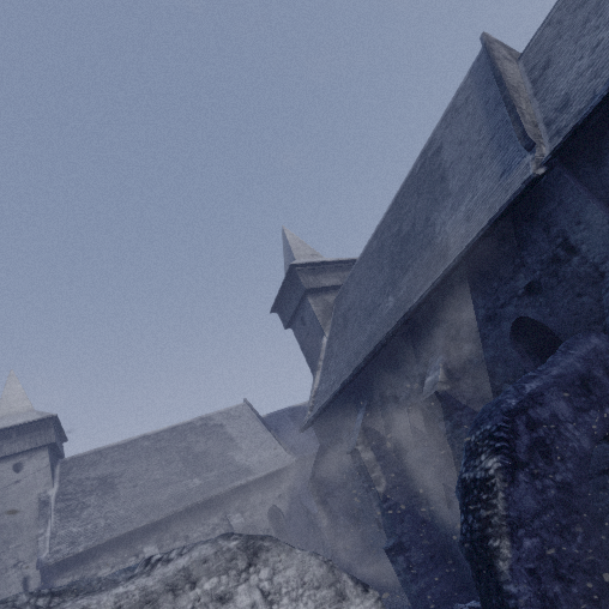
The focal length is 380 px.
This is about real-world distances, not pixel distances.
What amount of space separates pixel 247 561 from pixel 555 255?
283 inches

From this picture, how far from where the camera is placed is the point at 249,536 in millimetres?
4516

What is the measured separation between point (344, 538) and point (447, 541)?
5.37 meters

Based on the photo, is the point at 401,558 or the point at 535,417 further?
the point at 401,558

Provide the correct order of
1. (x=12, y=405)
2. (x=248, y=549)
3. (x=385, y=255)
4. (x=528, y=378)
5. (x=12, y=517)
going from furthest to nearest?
(x=12, y=405), (x=12, y=517), (x=385, y=255), (x=528, y=378), (x=248, y=549)

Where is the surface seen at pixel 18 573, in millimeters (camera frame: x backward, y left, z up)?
(-18721, 14170, -13427)

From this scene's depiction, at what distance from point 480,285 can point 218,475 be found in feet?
64.6

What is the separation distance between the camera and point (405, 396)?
11.2 meters

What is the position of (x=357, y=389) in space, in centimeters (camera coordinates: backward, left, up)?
(-1334, -192, -303)

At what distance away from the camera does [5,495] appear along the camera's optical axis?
67.5 ft

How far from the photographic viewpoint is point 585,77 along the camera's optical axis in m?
7.09

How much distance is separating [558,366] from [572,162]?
3837mm

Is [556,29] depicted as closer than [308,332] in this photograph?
Yes

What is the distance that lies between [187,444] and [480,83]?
2443 centimetres

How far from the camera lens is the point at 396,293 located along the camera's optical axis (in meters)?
11.9

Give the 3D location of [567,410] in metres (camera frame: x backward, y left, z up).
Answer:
(-5.21, -3.75, -1.52)

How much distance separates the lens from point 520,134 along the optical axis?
7.70 metres

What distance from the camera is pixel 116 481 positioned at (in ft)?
72.4

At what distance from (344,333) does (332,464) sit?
553 cm

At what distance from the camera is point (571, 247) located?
22.4 ft

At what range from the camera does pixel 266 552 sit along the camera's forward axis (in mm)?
4367

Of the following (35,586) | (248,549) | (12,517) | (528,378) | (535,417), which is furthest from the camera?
(12,517)
